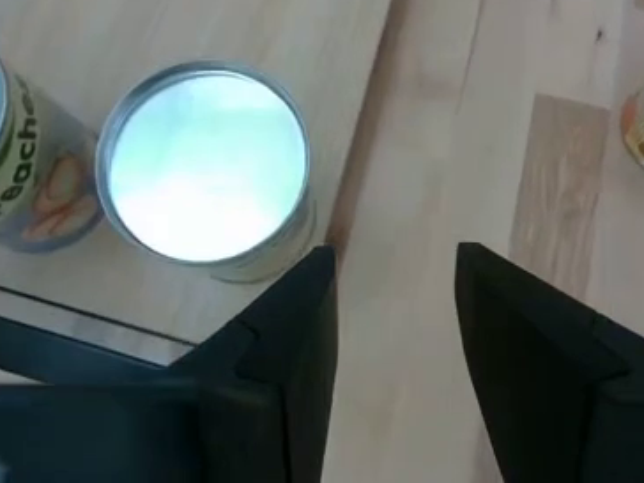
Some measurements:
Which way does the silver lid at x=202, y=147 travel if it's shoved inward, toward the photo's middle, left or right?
right
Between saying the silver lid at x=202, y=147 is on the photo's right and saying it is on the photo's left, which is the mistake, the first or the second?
the first
